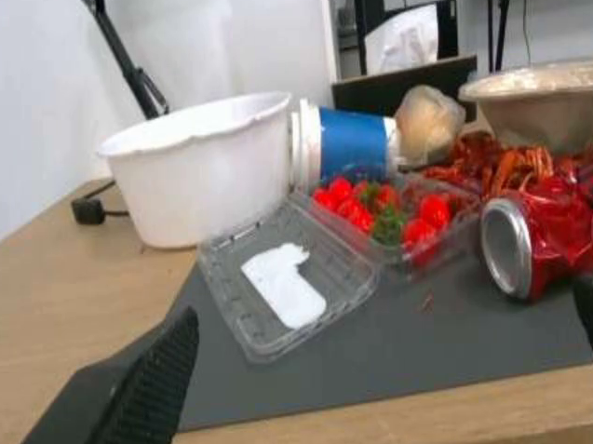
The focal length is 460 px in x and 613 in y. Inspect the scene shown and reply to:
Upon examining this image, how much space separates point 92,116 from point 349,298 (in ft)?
2.340

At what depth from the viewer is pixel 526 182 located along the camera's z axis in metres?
0.382

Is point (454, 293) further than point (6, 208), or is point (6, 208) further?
point (6, 208)

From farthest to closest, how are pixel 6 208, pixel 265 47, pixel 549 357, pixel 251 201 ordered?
1. pixel 6 208
2. pixel 265 47
3. pixel 251 201
4. pixel 549 357

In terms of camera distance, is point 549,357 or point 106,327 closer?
point 549,357

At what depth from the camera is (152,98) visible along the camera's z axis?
71.0 cm

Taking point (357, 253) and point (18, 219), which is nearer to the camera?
point (357, 253)

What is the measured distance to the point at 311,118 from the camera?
20.01 inches

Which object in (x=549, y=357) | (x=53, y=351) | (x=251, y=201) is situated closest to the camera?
(x=549, y=357)

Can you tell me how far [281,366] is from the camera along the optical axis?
284mm

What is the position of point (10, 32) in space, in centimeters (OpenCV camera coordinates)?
(-48.4, -24.1, 84.8)

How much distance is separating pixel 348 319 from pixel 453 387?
0.302ft

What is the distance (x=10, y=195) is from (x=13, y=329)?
58.9 centimetres

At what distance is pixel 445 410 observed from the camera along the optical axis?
222 mm

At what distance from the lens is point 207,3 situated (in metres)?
0.801

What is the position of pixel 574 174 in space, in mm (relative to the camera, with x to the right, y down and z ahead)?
(209, -27, 322)

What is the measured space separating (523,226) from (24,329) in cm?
41.1

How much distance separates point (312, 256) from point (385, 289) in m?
0.076

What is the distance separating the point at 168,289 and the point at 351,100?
1.273 ft

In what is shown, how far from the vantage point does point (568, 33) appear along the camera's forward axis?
2.682 m

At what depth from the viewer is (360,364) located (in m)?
0.268

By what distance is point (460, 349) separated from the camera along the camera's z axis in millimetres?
257

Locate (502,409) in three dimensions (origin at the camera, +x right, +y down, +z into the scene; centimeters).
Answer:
(10.3, 7.0, 21.3)
